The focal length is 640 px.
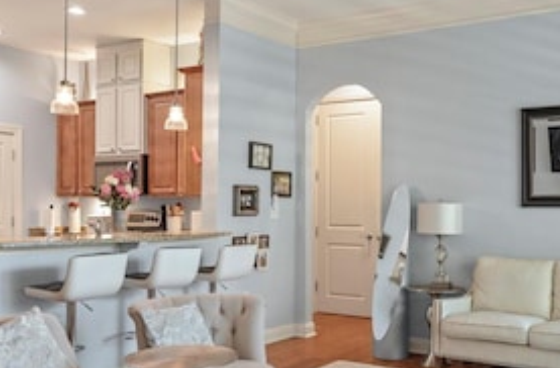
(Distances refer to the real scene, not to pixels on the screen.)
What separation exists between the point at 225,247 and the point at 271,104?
68.2 inches

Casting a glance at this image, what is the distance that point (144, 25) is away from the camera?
262 inches

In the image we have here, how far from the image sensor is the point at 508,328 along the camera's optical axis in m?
4.21

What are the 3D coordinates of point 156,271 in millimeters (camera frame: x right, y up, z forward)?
(-807, -602, 4383)

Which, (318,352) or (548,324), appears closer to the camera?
(548,324)

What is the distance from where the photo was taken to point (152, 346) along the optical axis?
3291 millimetres

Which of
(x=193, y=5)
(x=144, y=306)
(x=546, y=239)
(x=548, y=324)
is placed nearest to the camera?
(x=144, y=306)

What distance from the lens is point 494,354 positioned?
14.1 feet

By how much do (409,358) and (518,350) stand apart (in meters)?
1.35

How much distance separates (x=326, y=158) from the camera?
8101 millimetres

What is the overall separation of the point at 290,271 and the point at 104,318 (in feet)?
7.10

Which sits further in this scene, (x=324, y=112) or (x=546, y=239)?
(x=324, y=112)

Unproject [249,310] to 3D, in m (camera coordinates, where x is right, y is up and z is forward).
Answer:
(-0.16, -0.73, 3.67)

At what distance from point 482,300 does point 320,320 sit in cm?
285

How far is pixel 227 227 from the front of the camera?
223 inches

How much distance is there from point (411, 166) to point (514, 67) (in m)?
1.22

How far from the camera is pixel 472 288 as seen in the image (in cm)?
499

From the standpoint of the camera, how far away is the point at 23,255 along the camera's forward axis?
4.22m

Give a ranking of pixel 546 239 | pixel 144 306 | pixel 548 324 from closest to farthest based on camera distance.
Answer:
pixel 144 306 < pixel 548 324 < pixel 546 239

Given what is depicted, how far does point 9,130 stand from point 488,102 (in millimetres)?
5214

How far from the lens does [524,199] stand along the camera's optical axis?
5.03m

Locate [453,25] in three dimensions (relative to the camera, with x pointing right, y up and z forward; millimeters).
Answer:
(1519, 1360, 5485)

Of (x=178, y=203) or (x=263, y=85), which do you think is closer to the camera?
(x=263, y=85)
